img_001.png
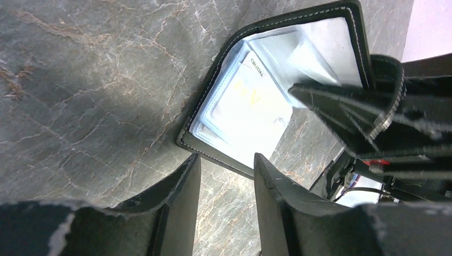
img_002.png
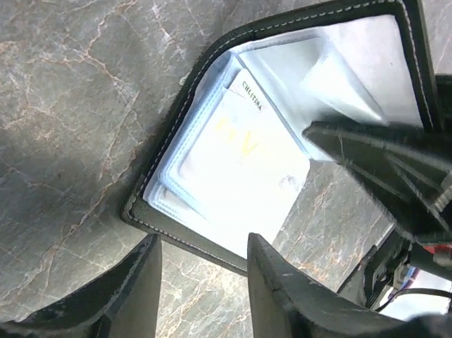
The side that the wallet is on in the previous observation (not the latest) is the right.
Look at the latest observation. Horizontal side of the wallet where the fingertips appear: left
